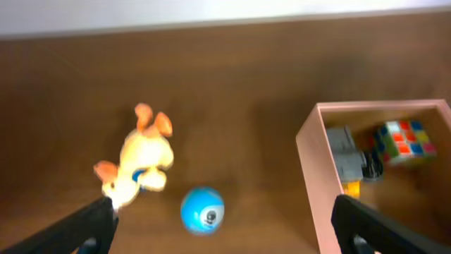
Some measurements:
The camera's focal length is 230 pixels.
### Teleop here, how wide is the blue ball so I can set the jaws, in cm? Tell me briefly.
Just about 5.5cm.

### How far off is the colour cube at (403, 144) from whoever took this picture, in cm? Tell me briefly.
I'd estimate 33.5cm.

